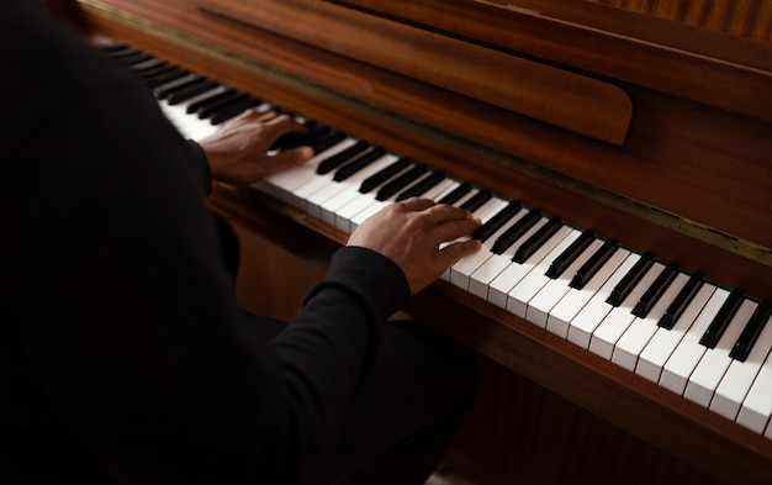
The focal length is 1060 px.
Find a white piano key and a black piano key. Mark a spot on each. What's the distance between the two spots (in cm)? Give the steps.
White piano key: at (717, 359), depth ≈ 88.8 cm
Black piano key: at (722, 319), depth ≈ 92.2 cm
Gap across the image ≈ 3.5 cm
Depth gap = 92.2 - 88.8 = 3.4 cm
Straight-line distance = √(gap across the image² + depth gap²) = √(3.5² + 3.4²) = 4.9 cm
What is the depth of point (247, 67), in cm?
129.5
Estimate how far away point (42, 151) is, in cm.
65.0
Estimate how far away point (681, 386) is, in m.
0.88
